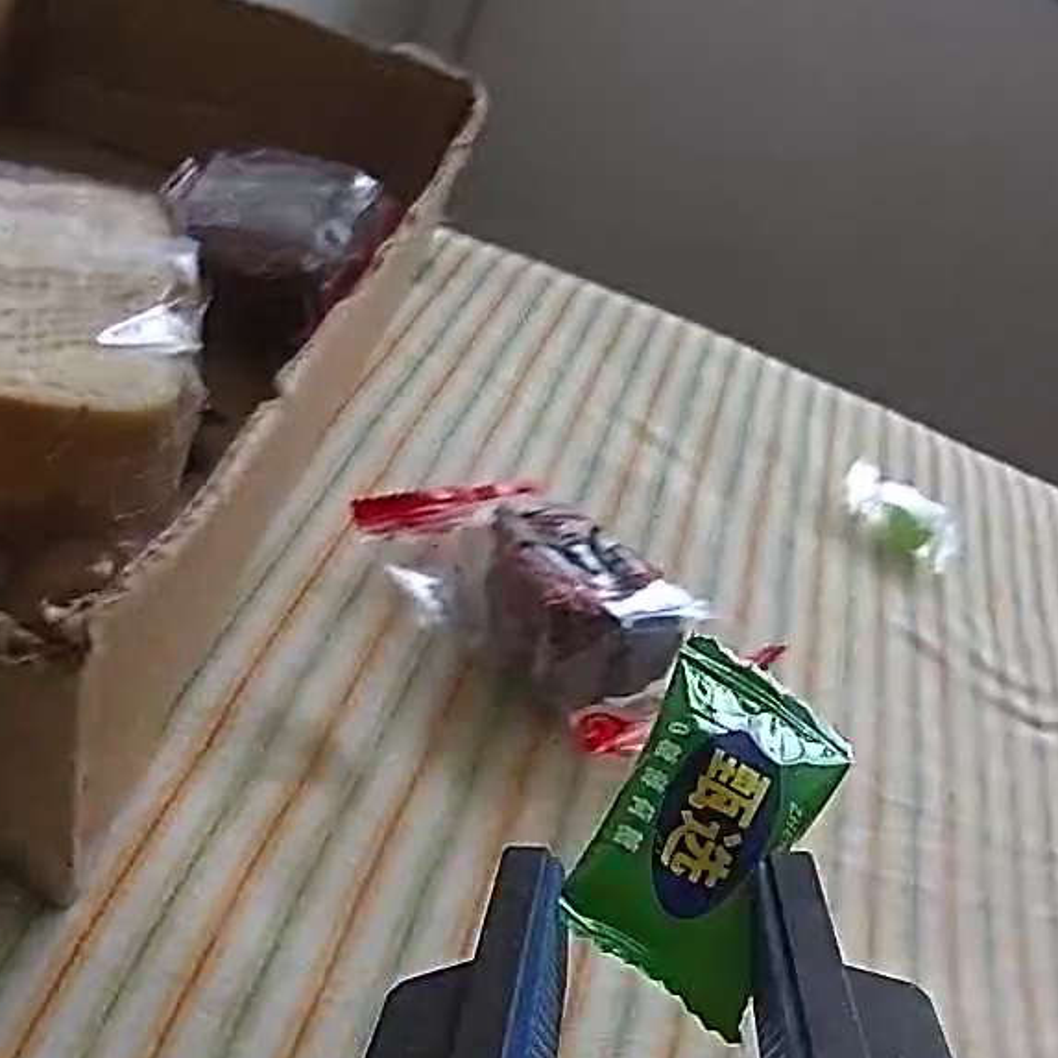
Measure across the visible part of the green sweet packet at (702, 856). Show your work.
Actual span ~ 3.3 cm
Endpoints: (646, 972), (785, 690)
Span in the image = sqrt((785 - 646)**2 + (972 - 690)**2) = 314 px
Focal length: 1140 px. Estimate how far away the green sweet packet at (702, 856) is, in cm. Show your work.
Depth = focal length * actual span / span in the image = 1140 * 3.3 / 314 = 12.0 cm
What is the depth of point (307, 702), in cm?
20.0
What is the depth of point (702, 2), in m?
0.67
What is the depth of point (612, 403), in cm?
31.8
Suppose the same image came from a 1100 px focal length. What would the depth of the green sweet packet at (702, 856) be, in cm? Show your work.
Depth = focal length * actual span / span in the image = 1100 * 3.3 / 314 = 11.6 cm
